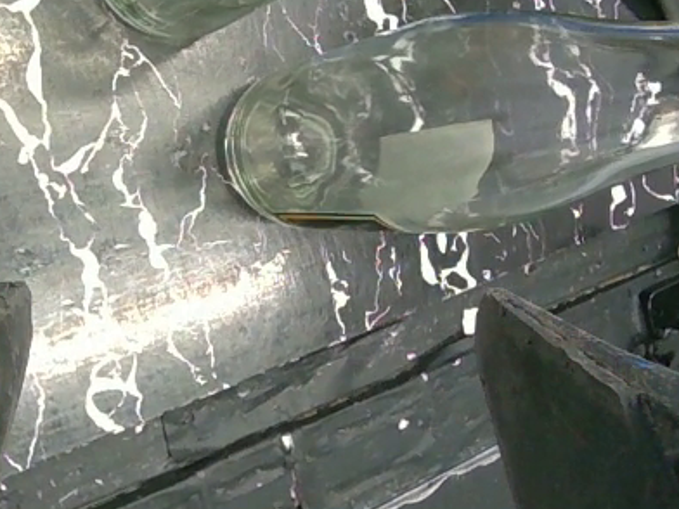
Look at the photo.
[request] Measure the spot at (631, 338) to the spot at (317, 77), straight line. Answer in inches.
[reply] 14.5 in
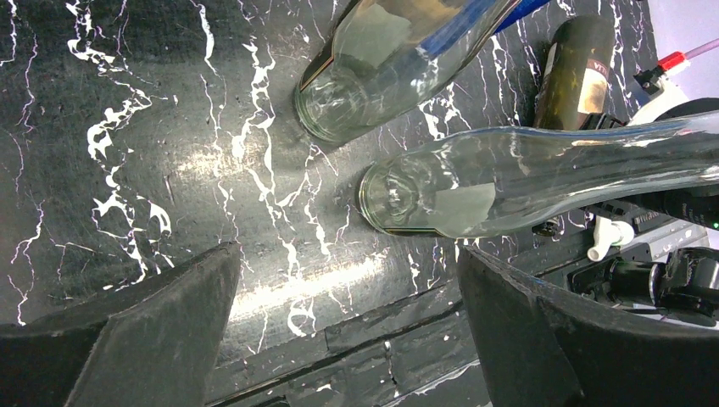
[request] Measure the spot at (224, 144) to the spot at (672, 41), straight line. Answer in inches.
[reply] 31.6 in
